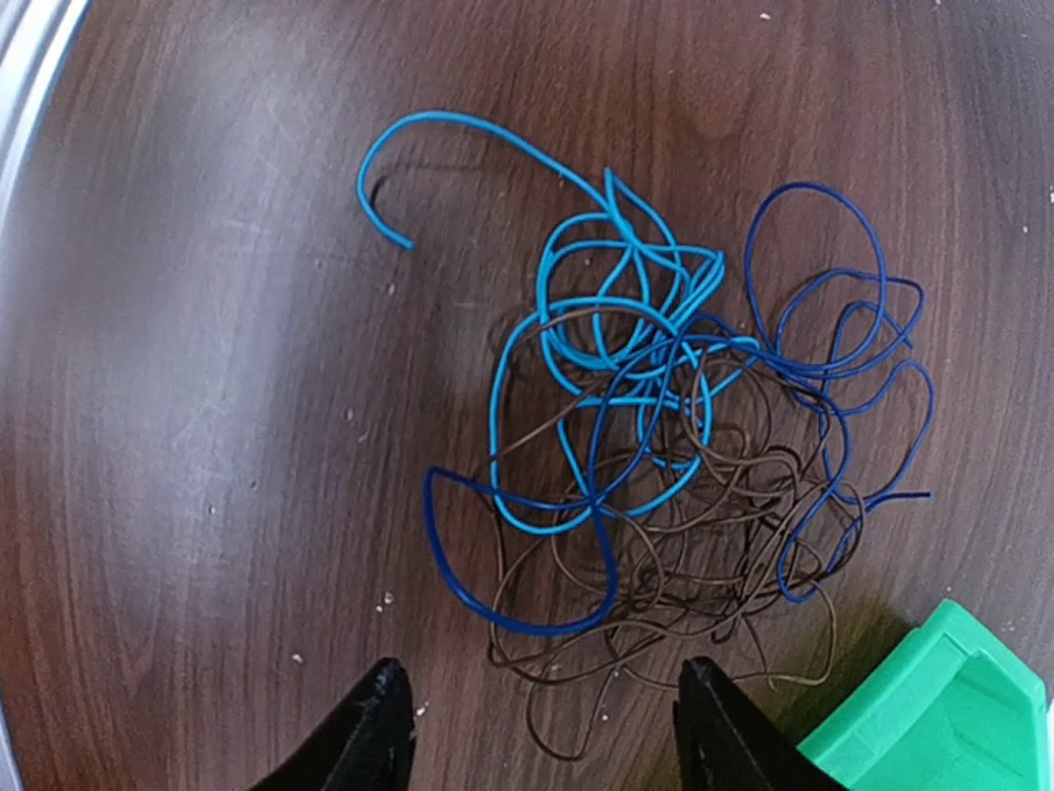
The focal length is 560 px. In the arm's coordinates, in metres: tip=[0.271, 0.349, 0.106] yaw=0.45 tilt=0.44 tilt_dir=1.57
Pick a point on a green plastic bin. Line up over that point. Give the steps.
Green plastic bin: at (949, 716)
Going straight down, the gripper lands at: (487, 548)
Offset right in the picture: about 0.265 m
Offset up in the picture: about -0.144 m
Picture right, in the arm's axes = (cos(yaw), sin(yaw)) = (cos(0.45), sin(0.45)) = (0.900, 0.435)
Picture up, in the arm's axes = (-sin(yaw), cos(yaw)) = (-0.435, 0.900)
Move = offset right * picture right + offset up * picture up = 0.265 * (0.900, 0.435) + (-0.144) * (-0.435, 0.900) = (0.301, -0.014) m
New position = tip + move = (0.271, 0.349) + (0.301, -0.014) = (0.572, 0.335) m
Distance to move = sqrt(0.301^2 + (-0.014)^2) = 0.301 m
Lined up already (within 0.02 m)? 0.301 >= 0.02, so no
